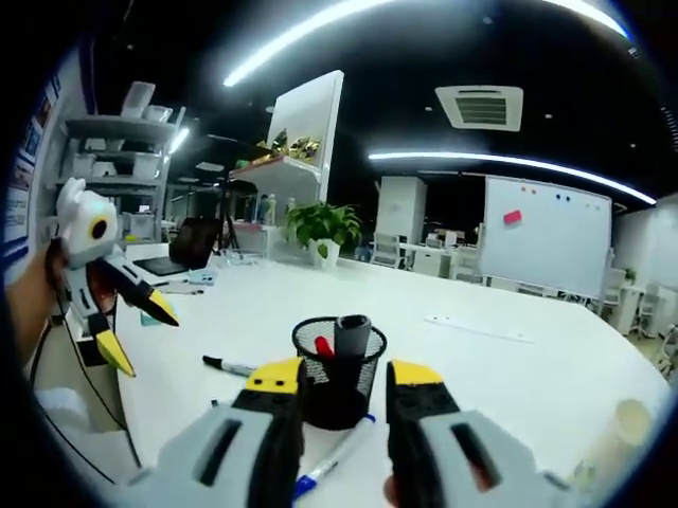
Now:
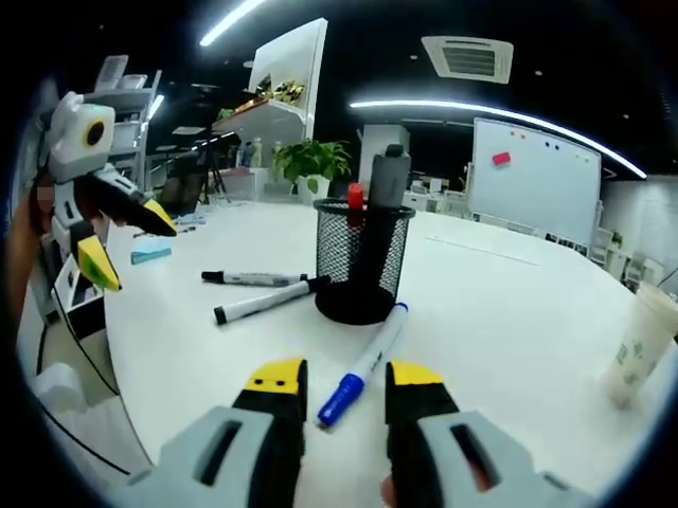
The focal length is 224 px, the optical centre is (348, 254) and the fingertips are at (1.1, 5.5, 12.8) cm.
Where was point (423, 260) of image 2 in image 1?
[421, 347]
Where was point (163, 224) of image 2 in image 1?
[167, 316]
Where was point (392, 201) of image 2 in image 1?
[356, 350]
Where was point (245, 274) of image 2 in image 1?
[240, 367]
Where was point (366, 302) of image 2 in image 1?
[342, 404]
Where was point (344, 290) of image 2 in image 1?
[326, 392]
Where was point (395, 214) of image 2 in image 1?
[361, 360]
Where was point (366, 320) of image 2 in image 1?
[339, 424]
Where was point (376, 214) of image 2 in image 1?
[343, 360]
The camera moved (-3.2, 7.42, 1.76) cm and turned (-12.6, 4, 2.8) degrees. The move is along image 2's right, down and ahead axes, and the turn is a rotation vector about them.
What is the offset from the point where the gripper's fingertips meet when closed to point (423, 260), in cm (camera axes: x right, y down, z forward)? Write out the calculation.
In image 1: (421, 347)
Lens distortion: too large to triangulate
Estimated depth ≈ 35.5 cm
Right of the camera ≈ 12.4 cm
Down from the camera ≈ 1.1 cm
Offset = (right, down, depth) - fingertips = (12.4, 1.1, 35.5) - (1.1, 5.5, 12.8) = (11.3, -4.4, 22.7) cm
Would closing now pinch that exact spot? no
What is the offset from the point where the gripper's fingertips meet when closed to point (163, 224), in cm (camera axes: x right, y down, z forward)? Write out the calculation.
In image 1: (167, 316)
Lens distortion: too large to triangulate
Estimated depth ≈ 17.2 cm
Right of the camera ≈ -19.3 cm
Down from the camera ≈ -3.1 cm
Offset = (right, down, depth) - fingertips = (-19.3, -3.1, 17.2) - (1.1, 5.5, 12.8) = (-20.4, -8.6, 4.4) cm
Would closing now pinch that exact spot? no
